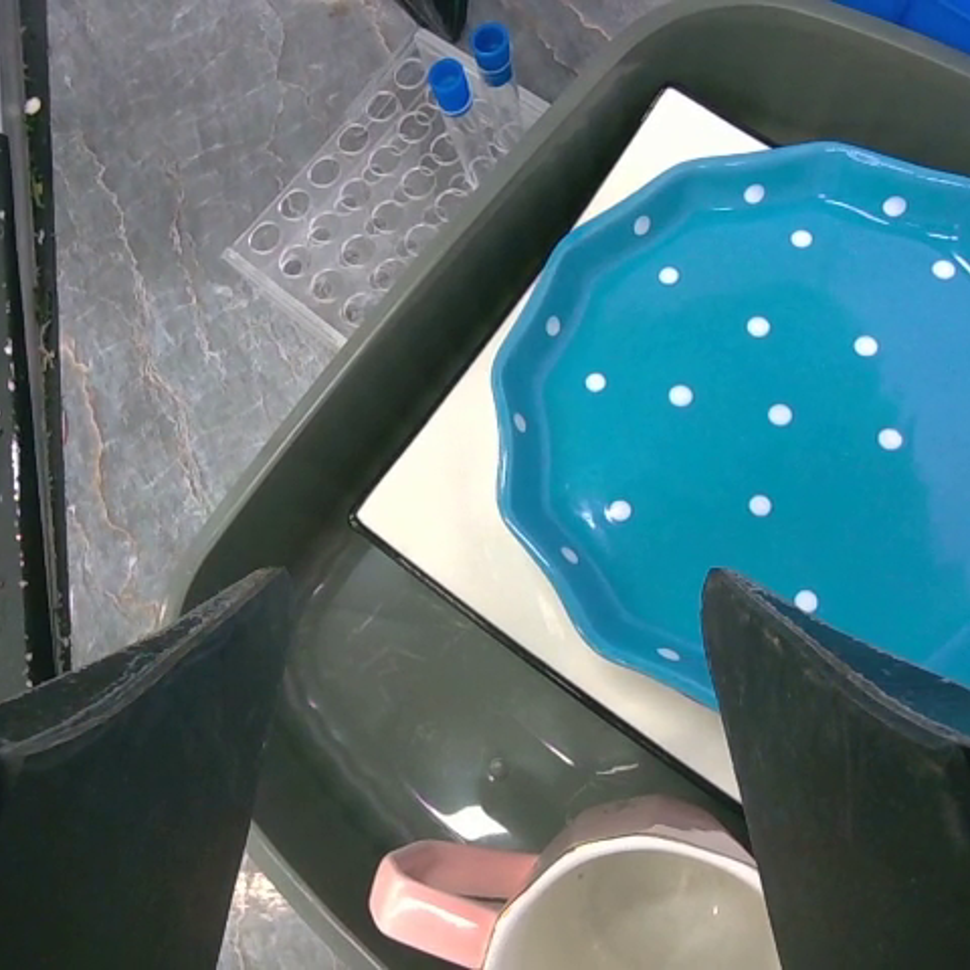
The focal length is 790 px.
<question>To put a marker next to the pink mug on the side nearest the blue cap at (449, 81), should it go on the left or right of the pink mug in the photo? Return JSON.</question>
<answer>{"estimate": "left"}</answer>
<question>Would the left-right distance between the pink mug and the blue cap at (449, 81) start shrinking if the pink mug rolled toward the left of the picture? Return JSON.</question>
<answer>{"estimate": "yes"}</answer>
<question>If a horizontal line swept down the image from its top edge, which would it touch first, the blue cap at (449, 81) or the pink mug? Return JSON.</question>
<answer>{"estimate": "the blue cap"}</answer>
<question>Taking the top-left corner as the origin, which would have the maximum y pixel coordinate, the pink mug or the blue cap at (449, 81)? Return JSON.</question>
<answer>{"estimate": "the pink mug"}</answer>
